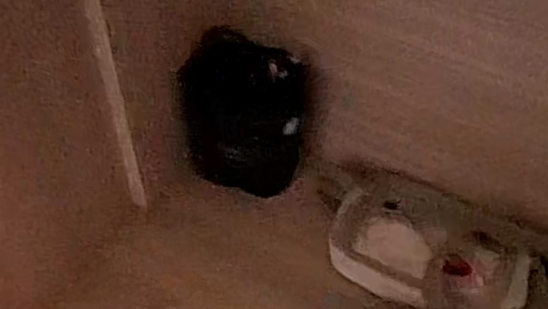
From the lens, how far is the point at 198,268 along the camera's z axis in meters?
0.70

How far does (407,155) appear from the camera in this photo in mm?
718

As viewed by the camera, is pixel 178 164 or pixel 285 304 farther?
pixel 178 164

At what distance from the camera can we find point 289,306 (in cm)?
64.9

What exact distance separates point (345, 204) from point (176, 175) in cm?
22.7

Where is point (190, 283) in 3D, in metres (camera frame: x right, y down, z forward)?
(-0.099, 0.153, 0.683)

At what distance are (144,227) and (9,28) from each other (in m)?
0.28

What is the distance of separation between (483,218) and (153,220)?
403mm

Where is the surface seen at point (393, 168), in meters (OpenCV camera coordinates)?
(0.152, 0.018, 0.740)

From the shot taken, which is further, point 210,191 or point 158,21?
point 210,191

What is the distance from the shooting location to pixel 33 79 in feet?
2.02

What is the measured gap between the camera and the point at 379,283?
623mm

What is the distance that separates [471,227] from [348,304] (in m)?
0.17

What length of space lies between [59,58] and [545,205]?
0.57 m

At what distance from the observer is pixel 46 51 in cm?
61.5

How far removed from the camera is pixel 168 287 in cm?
67.7

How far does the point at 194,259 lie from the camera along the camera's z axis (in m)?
0.71

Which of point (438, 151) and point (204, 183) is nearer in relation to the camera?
point (438, 151)

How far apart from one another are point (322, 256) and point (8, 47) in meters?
0.41

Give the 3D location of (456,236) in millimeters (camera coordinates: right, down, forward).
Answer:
(205, 92, 653)

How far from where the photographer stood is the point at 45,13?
0.59m
